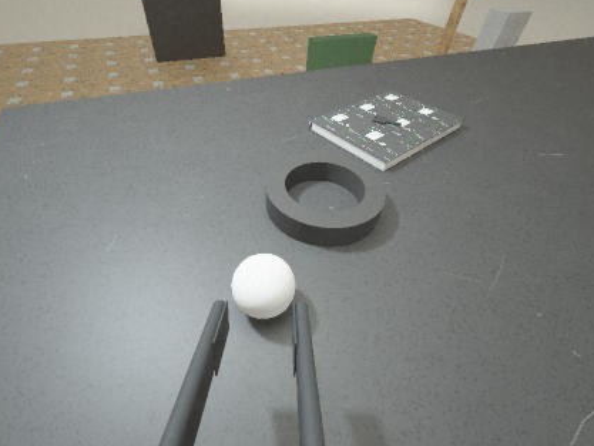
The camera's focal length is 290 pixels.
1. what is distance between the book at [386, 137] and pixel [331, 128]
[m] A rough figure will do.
0.07
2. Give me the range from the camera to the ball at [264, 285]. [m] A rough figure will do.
0.18
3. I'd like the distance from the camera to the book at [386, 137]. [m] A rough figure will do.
0.37
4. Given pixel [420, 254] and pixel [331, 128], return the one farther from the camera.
pixel [331, 128]
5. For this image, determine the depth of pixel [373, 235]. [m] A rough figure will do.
0.27
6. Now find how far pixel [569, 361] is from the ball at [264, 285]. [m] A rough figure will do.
0.21
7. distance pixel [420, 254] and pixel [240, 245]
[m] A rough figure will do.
0.16
